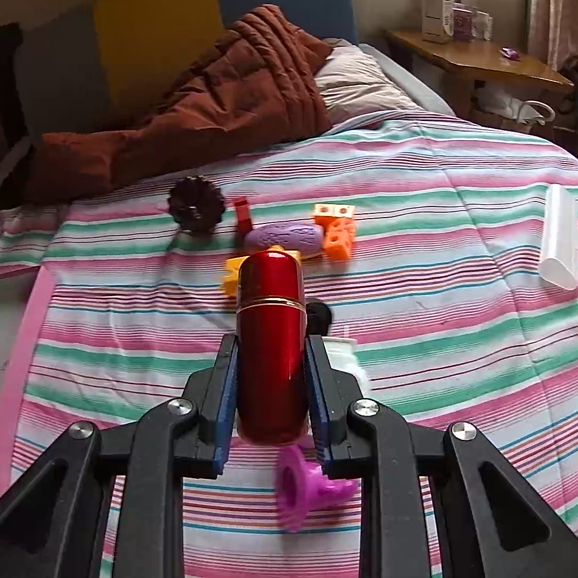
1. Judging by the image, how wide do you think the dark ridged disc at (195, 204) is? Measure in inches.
2.5 in
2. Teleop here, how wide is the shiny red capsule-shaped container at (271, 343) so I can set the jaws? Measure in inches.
0.9 in
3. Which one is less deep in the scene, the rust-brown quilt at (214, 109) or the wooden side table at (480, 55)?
The rust-brown quilt
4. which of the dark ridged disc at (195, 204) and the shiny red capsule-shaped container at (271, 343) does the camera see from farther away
The dark ridged disc
